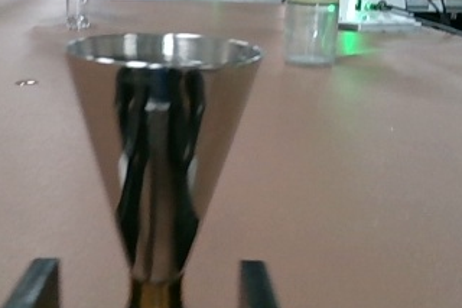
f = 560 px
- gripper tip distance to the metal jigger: 2.7 inches
